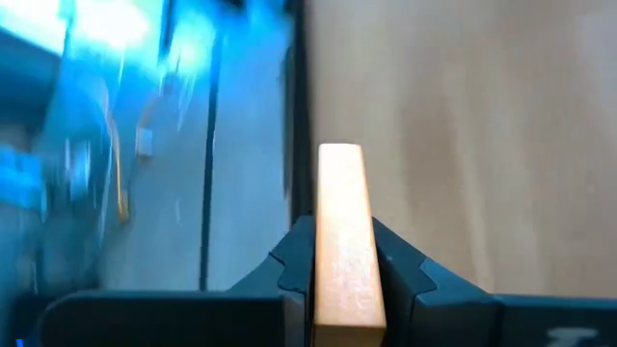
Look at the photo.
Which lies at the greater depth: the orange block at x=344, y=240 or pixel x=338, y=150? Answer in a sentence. Of the orange block at x=344, y=240 and pixel x=338, y=150, the one sitting further away is pixel x=338, y=150.
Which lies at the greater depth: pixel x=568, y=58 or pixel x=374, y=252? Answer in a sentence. Of pixel x=568, y=58 and pixel x=374, y=252, the one sitting further away is pixel x=568, y=58.
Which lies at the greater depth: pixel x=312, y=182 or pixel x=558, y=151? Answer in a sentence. Of pixel x=312, y=182 and pixel x=558, y=151, the one sitting further away is pixel x=312, y=182.
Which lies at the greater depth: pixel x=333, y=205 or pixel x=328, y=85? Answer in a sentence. Of pixel x=333, y=205 and pixel x=328, y=85, the one sitting further away is pixel x=328, y=85.
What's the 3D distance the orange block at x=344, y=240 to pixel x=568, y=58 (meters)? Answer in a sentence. Pixel x=568, y=58 lies at a distance from the orange block at x=344, y=240 of about 0.271 m.
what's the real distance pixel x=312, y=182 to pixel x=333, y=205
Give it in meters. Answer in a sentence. Going straight from pixel x=312, y=182 to pixel x=333, y=205 covers 0.266 m.
